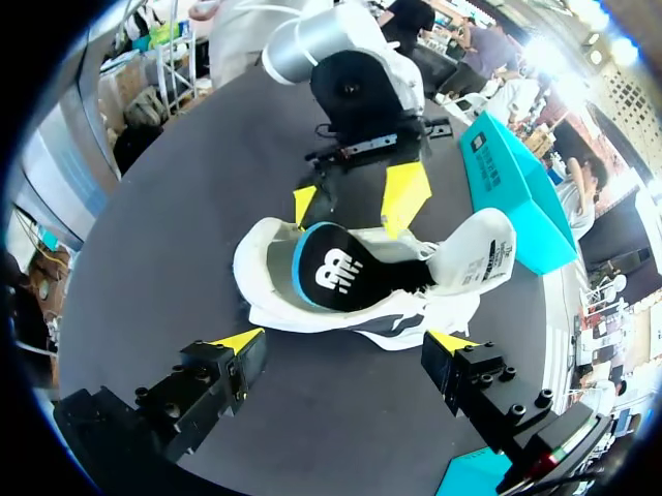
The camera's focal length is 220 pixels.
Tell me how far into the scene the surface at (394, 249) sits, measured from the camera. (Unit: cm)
18.2 centimetres
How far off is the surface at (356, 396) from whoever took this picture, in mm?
207 millimetres
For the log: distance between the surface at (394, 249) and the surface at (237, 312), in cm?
17.2 centimetres
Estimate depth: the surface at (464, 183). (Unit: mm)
434 millimetres
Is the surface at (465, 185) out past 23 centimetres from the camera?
Yes
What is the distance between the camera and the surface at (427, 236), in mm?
327 millimetres
